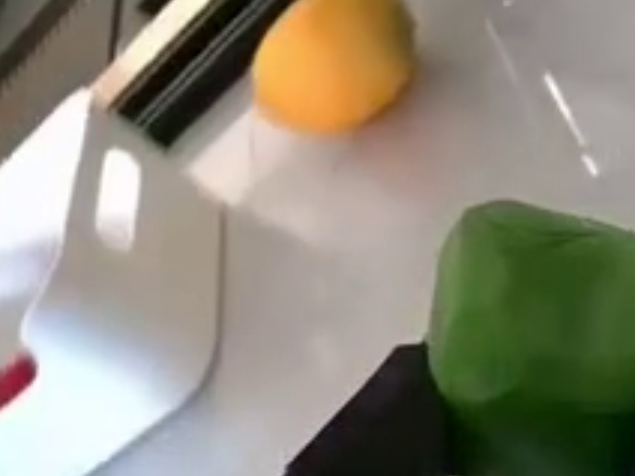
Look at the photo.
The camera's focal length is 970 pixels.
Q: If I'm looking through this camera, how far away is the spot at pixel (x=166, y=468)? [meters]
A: ~0.402 m
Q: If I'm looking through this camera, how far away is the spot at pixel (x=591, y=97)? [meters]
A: ~0.315 m
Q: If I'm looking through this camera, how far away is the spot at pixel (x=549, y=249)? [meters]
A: ~0.095 m
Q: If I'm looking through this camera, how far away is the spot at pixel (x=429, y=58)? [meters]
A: ~0.404 m
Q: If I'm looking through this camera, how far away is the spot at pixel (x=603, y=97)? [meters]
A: ~0.311 m
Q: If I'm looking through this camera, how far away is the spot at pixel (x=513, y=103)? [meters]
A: ~0.346 m
